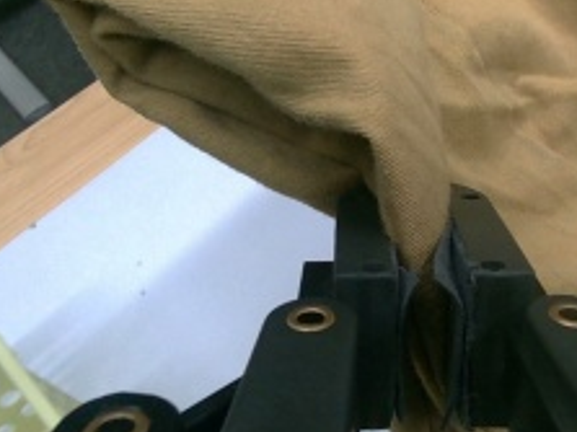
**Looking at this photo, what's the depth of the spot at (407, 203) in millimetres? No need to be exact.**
94 mm

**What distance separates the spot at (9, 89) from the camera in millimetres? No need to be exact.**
1503 mm

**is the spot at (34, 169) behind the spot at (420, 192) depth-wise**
Yes

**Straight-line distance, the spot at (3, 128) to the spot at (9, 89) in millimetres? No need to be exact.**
113 mm

